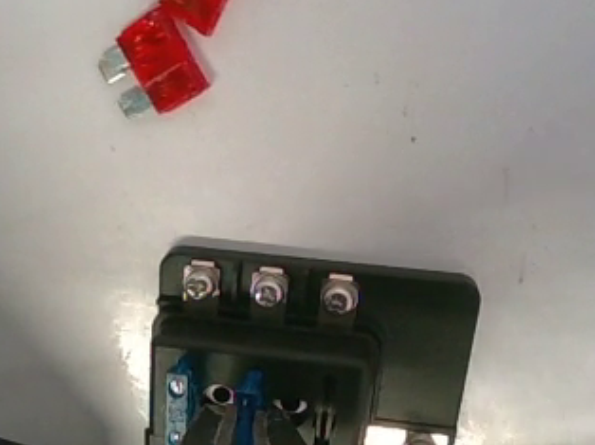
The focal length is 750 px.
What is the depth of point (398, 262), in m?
0.163
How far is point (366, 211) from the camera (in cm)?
16.0
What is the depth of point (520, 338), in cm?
16.6
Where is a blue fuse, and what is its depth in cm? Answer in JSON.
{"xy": [254, 387], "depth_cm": 16.0}
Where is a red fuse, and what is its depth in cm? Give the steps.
Position in the image: (152, 53)
Opposite edges: (127, 27), (172, 108)
Apparent span = √((172 − 127)² + (108 − 27)²) = 93 px
True span ≈ 1.8 cm
Depth = focal length × true span / apparent span = 750 × 1.8 / 93 = 14.5 cm
